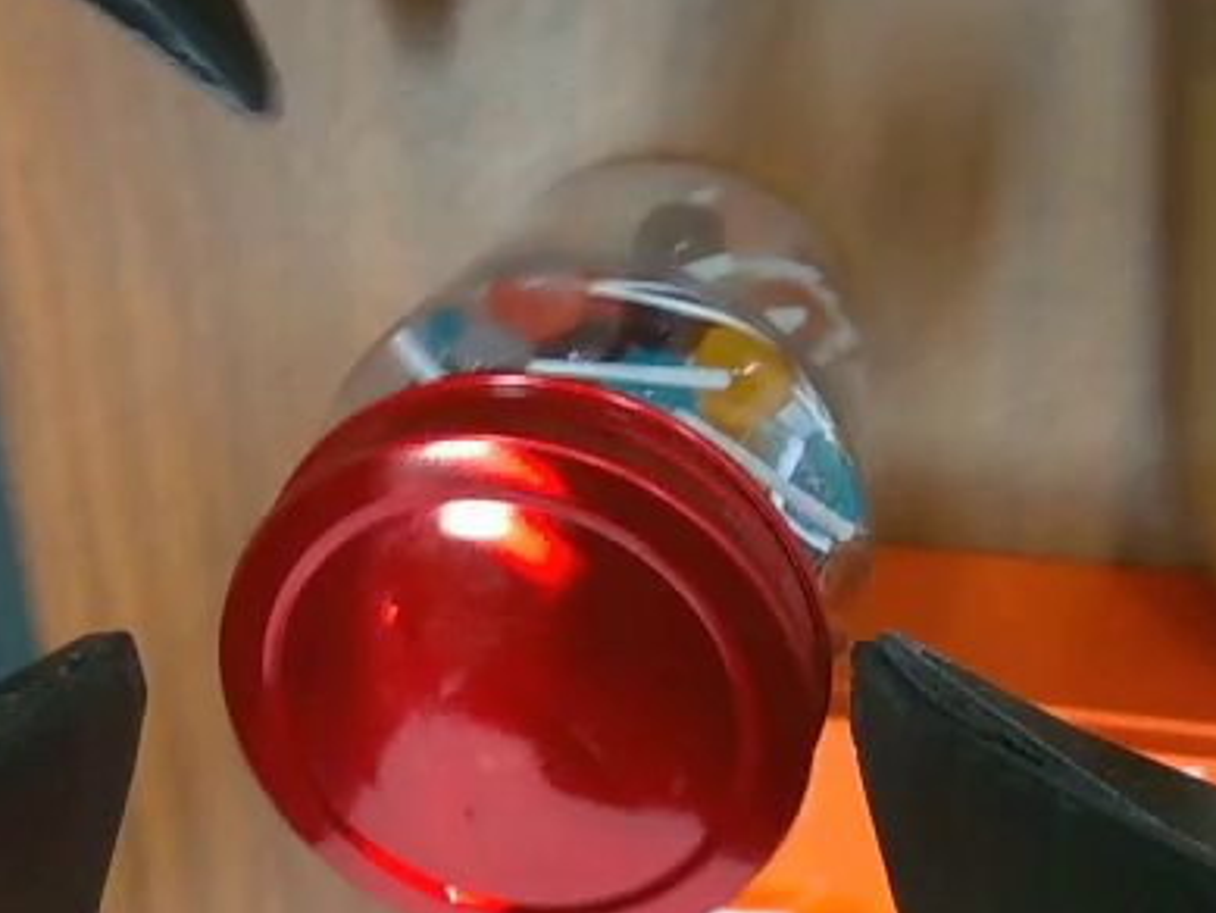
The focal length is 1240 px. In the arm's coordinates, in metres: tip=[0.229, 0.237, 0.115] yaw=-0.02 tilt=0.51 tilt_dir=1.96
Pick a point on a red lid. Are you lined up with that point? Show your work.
Red lid: at (526, 633)
Going straight down, the gripper lands at: (488, 657)
Error right in the image ≈ 0.008 m
Error up in the image ≈ 0.014 m
Image right, in the arm's axes = (cos(yaw), sin(yaw)) = (cos(-0.02), sin(-0.02)) = (1.000, -0.020)
Image up, in the arm's axes = (-sin(yaw), cos(yaw)) = (0.020, 1.000)
Move = error right × image right + error up × image up = 0.008 × (1.000, -0.020) + 0.014 × (0.020, 1.000) = (0.008, 0.014) m
Target = tip + move = (0.229, 0.237) + (0.008, 0.014) = (0.237, 0.251) m
Distance to move = √(0.008² + 0.014²) = 0.016 m
Lined up (within 0.02 m)? 0.016 < 0.02, so yes
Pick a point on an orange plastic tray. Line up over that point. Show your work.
Orange plastic tray: at (1123, 648)
Going straight down, the gripper lands at: (488, 657)
Error right in the image ≈ 0.091 m
Error up in the image ≈ -0.025 m
Image right, in the arm's axes = (cos(yaw), sin(yaw)) = (cos(-0.02), sin(-0.02)) = (1.000, -0.020)
Image up, in the arm's axes = (-sin(yaw), cos(yaw)) = (0.020, 1.000)
Move = error right × image right + error up × image up = 0.091 × (1.000, -0.020) + (-0.025) × (0.020, 1.000) = (0.090, -0.027) m
Target = tip + move = (0.229, 0.237) + (0.090, -0.027) = (0.319, 0.210) m
Distance to move = √(0.090² + (-0.027)²) = 0.094 m
Lined up before moving (within 0.02 m)? 0.094 ≥ 0.02, so no
